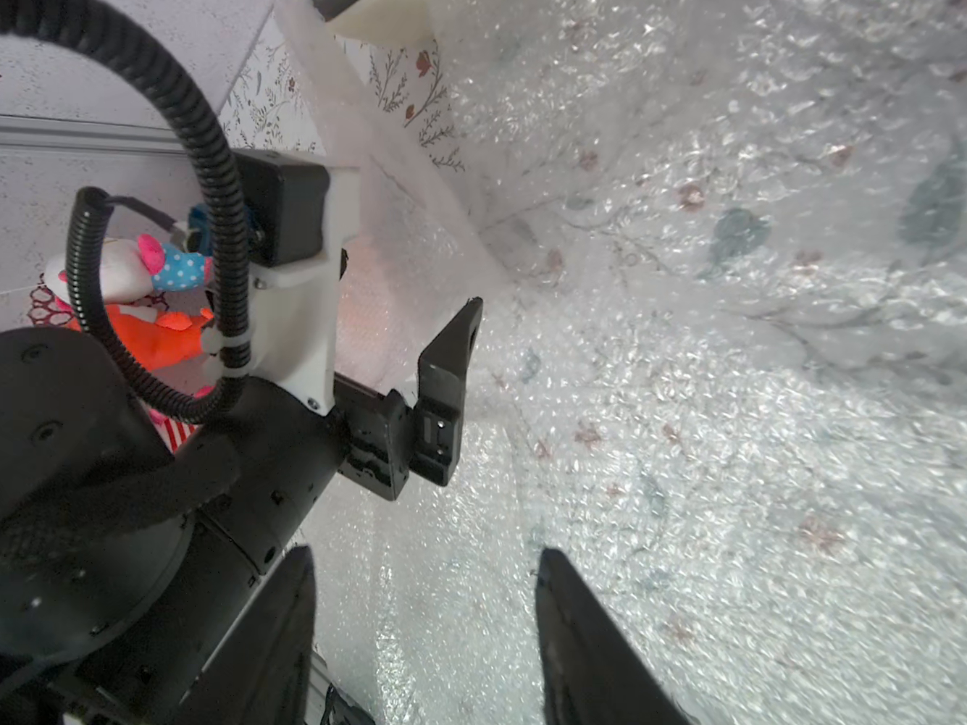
if the hand moves 28 cm straight ahead, does it still fall short of the bubble wrap at pixel (789, 88)
Write 1 for yes and 0 for no.
0
The bubble wrap at pixel (789, 88), left or right of the fingertips, and how much? A rough figure will do.
About 14 cm to the right.
To aim the TCP right at the bubble wrap at pixel (789, 88), is that up or down in the image?
Head up to aim at the bubble wrap at pixel (789, 88).
